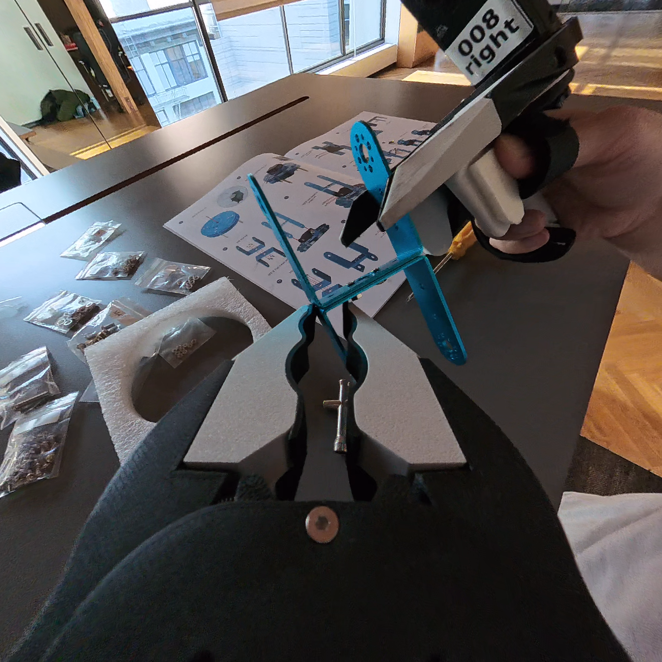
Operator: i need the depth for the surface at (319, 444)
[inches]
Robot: Around 6.7 in.
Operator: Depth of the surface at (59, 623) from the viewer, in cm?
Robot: Around 4.3 cm.
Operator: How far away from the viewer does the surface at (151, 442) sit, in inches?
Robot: Around 2.7 in.
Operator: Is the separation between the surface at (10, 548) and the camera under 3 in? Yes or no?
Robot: No.
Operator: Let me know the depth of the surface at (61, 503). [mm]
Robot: Around 162 mm.
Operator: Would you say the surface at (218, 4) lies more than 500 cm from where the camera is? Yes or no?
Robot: No.
